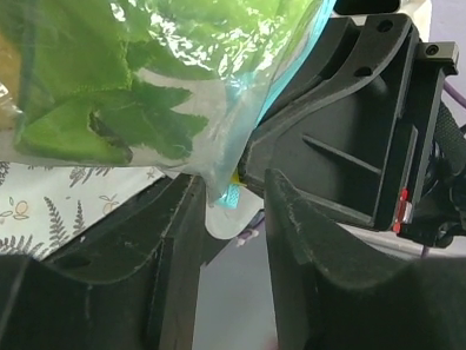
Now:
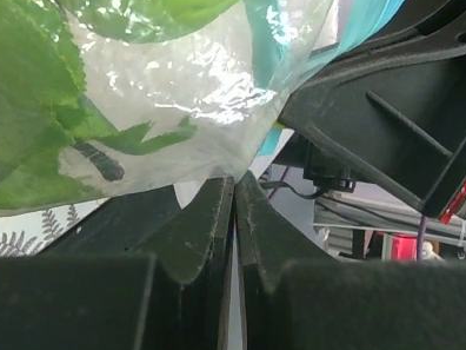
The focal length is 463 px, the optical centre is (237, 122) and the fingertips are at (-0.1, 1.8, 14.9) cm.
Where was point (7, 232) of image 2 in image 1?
[16, 236]
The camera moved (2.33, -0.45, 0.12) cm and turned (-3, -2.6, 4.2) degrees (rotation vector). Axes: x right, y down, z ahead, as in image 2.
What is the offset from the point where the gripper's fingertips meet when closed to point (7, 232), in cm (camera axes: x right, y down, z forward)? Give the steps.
In image 1: (16, 236)
Lens distortion: small
Without the rotation = (16, 236) rotated by (3, 2.6, -4.2) degrees = (51, 223)
Shift in x = 51 - 7 = 44 px
Pixels from centre = 51 - 237 = -186 px
Depth = (focal length * move right - pixels from centre * move ahead) / shift = (463 * 2.33 - (-186) * 0.12) / 44 = (1078.79 - (-22.32)) / 44 = 1101.11 / 44 = 25.0 cm
Right of the camera ~ -12.6 cm
Down from the camera ~ 6.0 cm
From the fingertips = (right, down, depth) - fingertips = (-12.6, 6.0, 25.0) - (-0.1, 1.8, 14.9) = (-12.5, 4.2, 10.1) cm
Between the fingers? no
